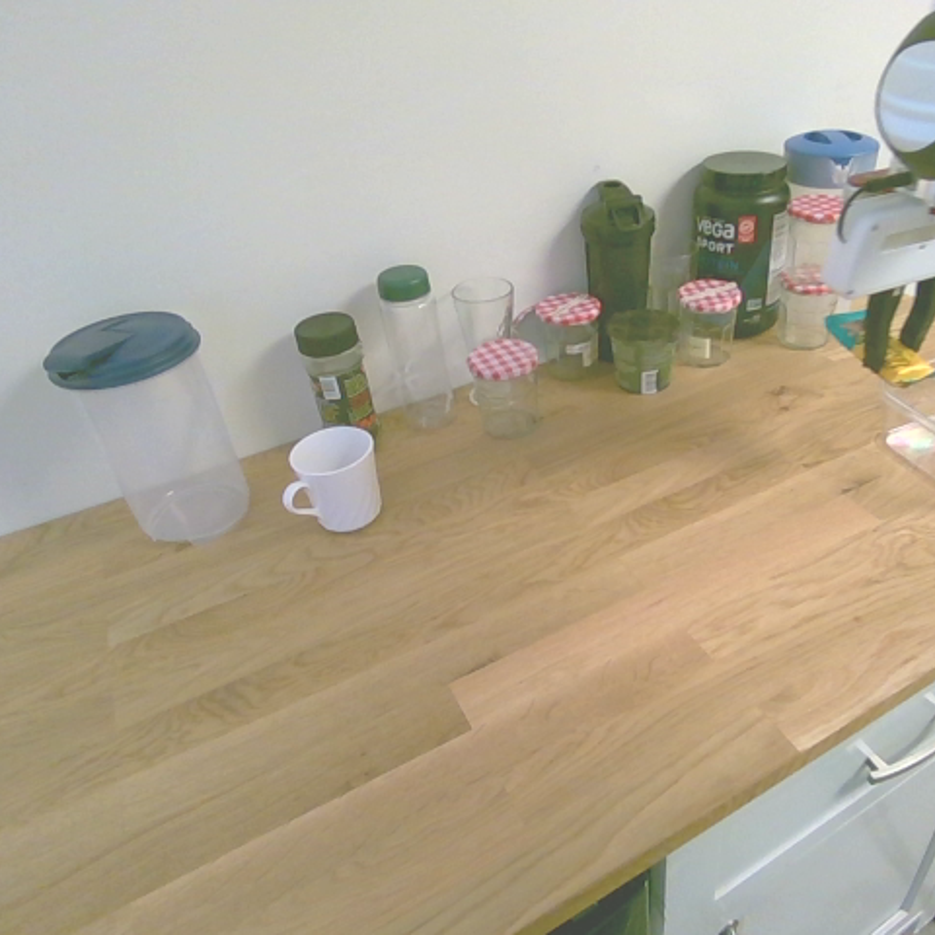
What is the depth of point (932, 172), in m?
0.498
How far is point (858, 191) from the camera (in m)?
0.604
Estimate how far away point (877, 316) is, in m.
0.702
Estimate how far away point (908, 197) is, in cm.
62.4
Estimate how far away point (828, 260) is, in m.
0.645
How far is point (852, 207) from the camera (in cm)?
61.0
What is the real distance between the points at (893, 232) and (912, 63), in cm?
17.3
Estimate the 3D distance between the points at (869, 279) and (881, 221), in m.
0.051
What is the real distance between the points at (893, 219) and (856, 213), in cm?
3.0
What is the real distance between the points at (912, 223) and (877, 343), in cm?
12.4
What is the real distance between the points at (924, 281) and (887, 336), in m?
0.059
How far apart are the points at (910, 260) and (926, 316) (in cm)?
8.6
